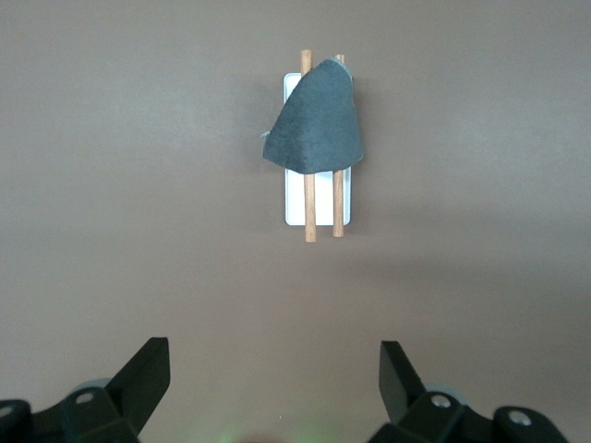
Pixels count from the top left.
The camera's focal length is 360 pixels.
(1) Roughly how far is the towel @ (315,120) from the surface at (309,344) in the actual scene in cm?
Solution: 39.3
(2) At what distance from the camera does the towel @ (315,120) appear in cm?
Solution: 43.9
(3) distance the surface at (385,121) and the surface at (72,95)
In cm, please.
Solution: 50.6
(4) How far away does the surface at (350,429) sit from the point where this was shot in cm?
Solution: 66.1
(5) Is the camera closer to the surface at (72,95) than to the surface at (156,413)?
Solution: yes
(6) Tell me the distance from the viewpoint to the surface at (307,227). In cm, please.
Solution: 47.3
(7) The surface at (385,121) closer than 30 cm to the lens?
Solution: no
